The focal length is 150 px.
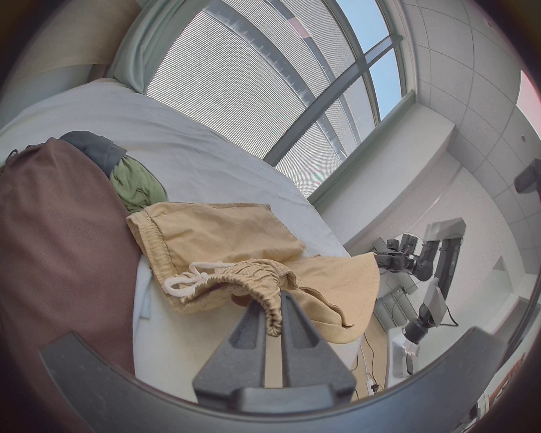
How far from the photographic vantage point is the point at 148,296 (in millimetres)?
137

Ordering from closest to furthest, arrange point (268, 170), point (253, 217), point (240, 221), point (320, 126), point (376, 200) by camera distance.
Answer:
point (240, 221) < point (253, 217) < point (268, 170) < point (320, 126) < point (376, 200)

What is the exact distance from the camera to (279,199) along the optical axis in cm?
80.8

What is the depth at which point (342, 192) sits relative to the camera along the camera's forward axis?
6.602ft

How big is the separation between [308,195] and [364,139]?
47.25 inches

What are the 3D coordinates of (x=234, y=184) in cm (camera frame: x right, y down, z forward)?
(-13.9, -12.6, 54.0)

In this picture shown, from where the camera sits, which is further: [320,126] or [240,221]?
[320,126]

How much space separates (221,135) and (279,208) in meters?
0.80

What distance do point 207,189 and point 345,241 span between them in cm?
202.5

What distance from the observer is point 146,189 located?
0.20 meters

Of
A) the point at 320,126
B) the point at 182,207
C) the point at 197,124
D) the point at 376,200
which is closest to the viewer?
the point at 182,207

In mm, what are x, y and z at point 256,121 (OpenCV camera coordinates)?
(-125, -881, 1196)

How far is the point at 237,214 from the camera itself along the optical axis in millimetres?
360

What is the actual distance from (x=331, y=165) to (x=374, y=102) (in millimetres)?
1120

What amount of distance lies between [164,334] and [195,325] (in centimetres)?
4.3

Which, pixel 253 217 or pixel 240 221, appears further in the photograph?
pixel 253 217

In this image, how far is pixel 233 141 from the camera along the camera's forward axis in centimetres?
125.4

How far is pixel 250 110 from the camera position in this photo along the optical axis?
108.1cm

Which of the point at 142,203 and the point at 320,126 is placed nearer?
the point at 142,203

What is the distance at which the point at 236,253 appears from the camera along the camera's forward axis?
267 millimetres

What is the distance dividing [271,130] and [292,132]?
22.0cm

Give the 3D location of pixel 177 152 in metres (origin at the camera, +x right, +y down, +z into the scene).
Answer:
(-0.301, -0.209, 0.399)

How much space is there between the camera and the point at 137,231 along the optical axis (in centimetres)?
16.6
